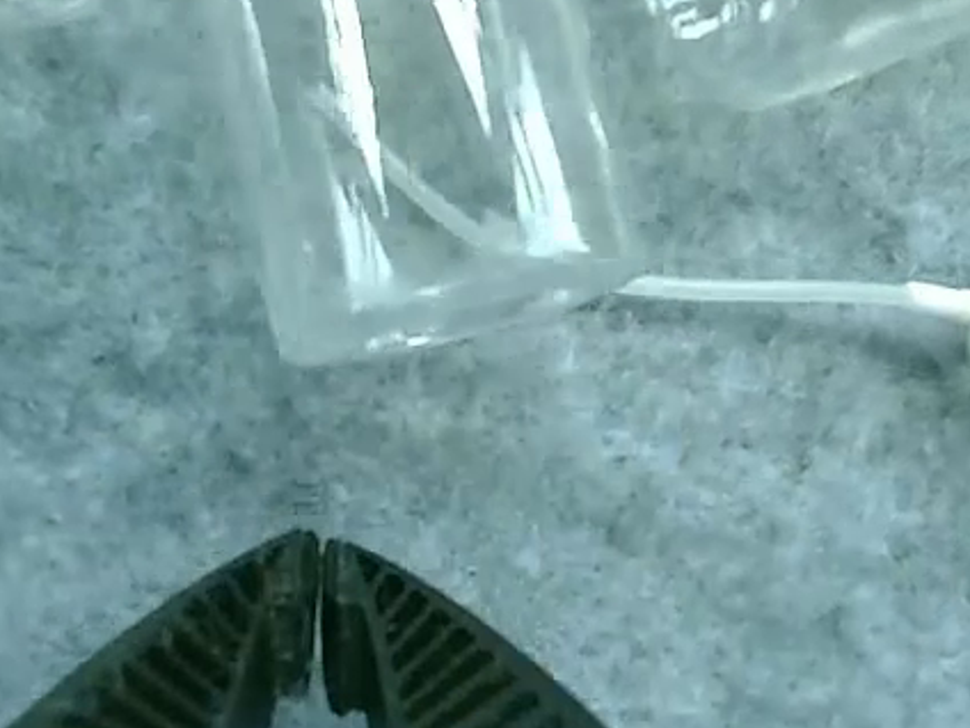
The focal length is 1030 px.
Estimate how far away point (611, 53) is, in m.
0.147
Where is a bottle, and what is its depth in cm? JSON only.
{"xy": [394, 14], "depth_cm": 14.0}
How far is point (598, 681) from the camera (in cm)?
13.8
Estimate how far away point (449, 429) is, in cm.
13.7
